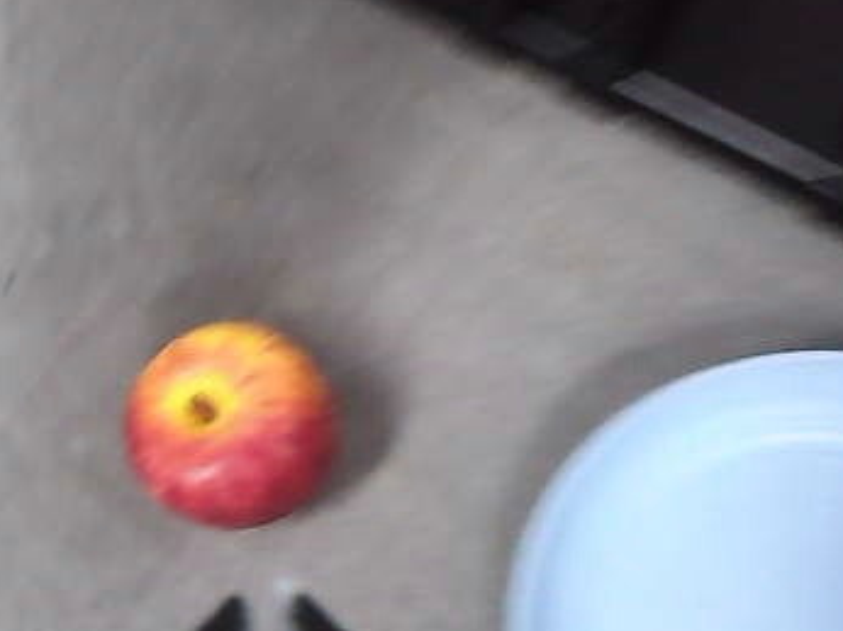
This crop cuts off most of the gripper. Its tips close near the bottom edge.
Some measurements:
Along the camera's viewing axis, the apple located at (232, 422) is 368 millimeters out.
Relative to the gripper, the blue plate located at (790, 610) is on the right.
Looking down the gripper's axis, the fingertips are behind the blue plate located at (790, 610) by 200 millimeters.
The horizontal offset in the image from the tool tip to the apple located at (232, 422) is 13 millimeters to the left.
